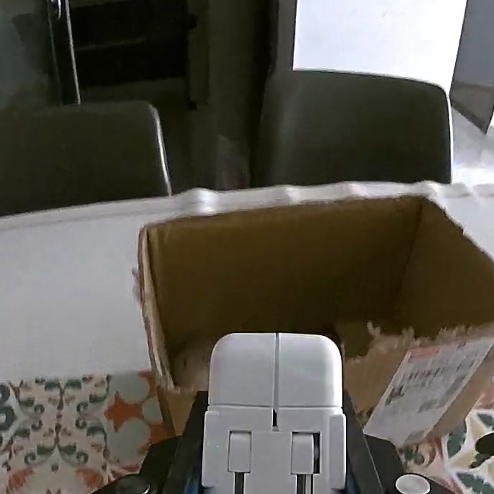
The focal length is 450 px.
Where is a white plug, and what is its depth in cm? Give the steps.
Pixel: (274, 422)
Edge pixels: (204, 433), (344, 440)
Span in pixels = √((344 − 204)² + (440 − 433)²) = 140 px
Physical span ≈ 2.8 cm
Depth = focal length × physical span / span in pixels = 450 × 2.8 / 140 = 9.0 cm
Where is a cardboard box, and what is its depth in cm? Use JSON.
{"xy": [422, 314], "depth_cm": 39.0}
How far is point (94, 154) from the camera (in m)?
0.60
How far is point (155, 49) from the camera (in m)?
2.71
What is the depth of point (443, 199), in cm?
64.3
